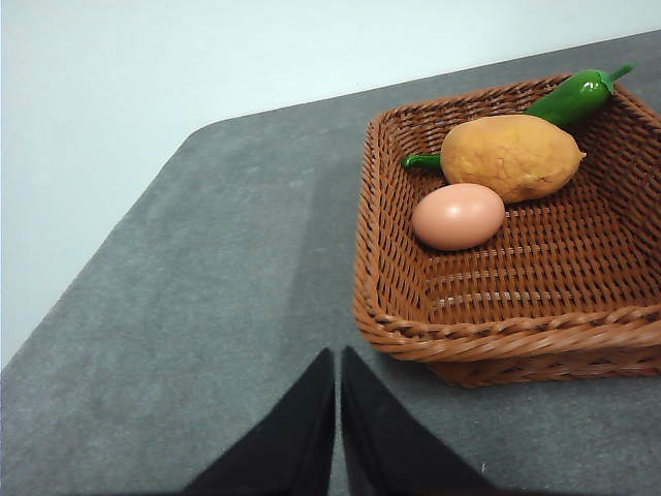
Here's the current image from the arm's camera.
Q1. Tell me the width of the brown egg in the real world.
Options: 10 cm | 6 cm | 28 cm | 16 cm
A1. 6 cm

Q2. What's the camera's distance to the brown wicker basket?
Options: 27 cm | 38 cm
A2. 27 cm

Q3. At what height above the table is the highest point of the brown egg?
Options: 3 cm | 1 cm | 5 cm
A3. 5 cm

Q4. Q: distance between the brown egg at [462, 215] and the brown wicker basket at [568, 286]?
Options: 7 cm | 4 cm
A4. 7 cm

